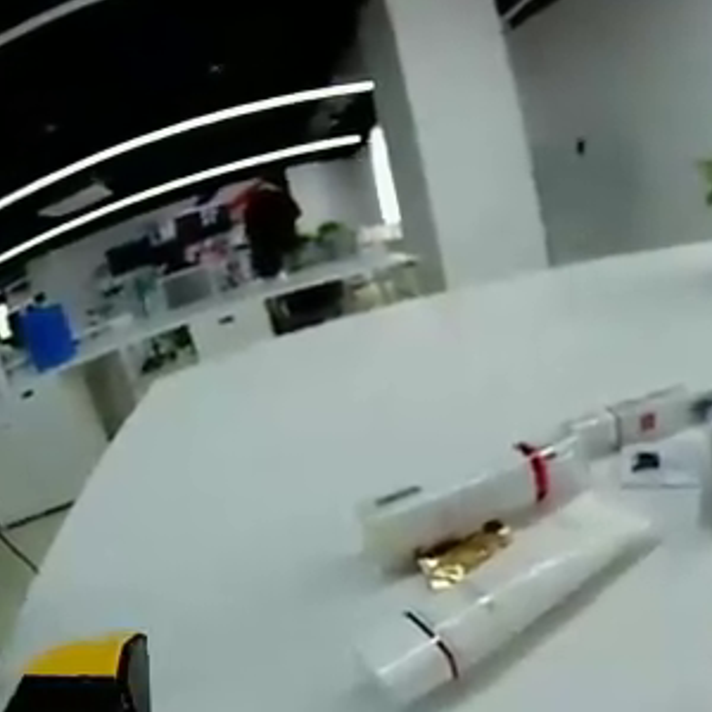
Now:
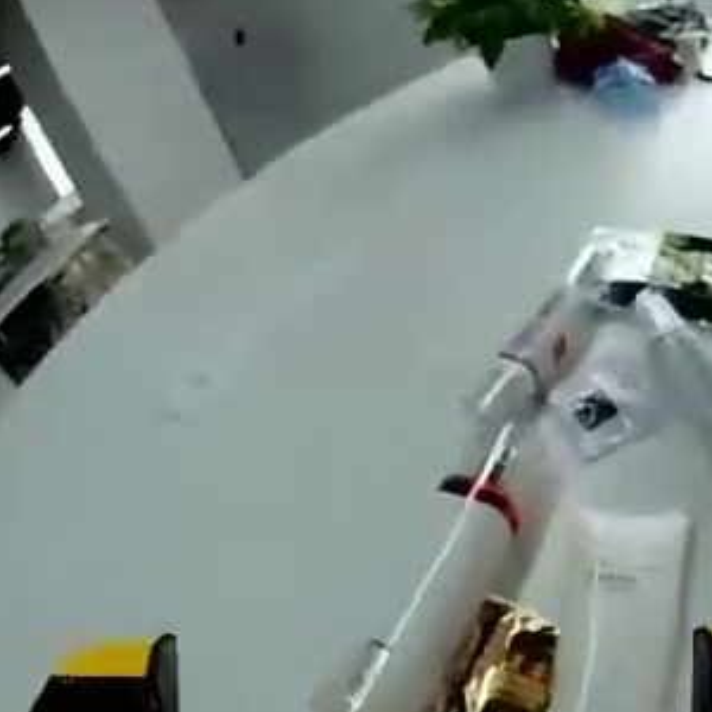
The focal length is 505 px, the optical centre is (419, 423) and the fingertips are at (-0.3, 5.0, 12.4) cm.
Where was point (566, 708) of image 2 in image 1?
[494, 577]
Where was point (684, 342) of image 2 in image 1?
out of view
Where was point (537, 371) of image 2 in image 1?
[621, 426]
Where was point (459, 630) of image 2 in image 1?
[466, 518]
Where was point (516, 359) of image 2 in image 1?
[613, 413]
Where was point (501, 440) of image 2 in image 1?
[567, 442]
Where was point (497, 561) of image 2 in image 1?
[515, 505]
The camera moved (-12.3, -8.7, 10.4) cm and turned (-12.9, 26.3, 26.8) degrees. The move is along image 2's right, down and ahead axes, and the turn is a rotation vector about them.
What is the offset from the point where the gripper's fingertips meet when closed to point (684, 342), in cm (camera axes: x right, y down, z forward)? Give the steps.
Same point in image 1: out of view, so can't triangulate
Depth by eye ≈ 25.9 cm
Right of the camera ≈ 15.2 cm
Down from the camera ≈ -4.7 cm
From the fingertips = (right, down, depth) - fingertips = (15.2, -4.7, 25.9) - (-0.3, 5.0, 12.4) = (15.5, -9.7, 13.5) cm
Is that point where the fingertips would close? no
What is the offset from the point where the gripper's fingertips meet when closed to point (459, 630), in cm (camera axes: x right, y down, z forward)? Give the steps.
Same point in image 1: (466, 518)
Lens distortion: small
With the camera's turn undone = (466, 518) rotated by (12.9, -26.3, -26.8) degrees = (248, 431)
Shift in x = 248 - 459 = -211 px
Pixels from centre = 248 - 419 = -171 px
Depth = (focal length × move right - pixels from centre × move ahead) / shift = (505 × (-12.3) - (-171) × 10.4) / (-211) = (-6211.5 - (-1778.4)) / (-211) = -4433.1 / (-211) = 21.0 cm
Right of the camera ≈ 1.8 cm
Down from the camera ≈ 9.1 cm
From the fingertips = (right, down, depth) - fingertips = (1.8, 9.1, 21.0) - (-0.3, 5.0, 12.4) = (2.1, 4.1, 8.6) cm
Is that point where the fingertips would close? no
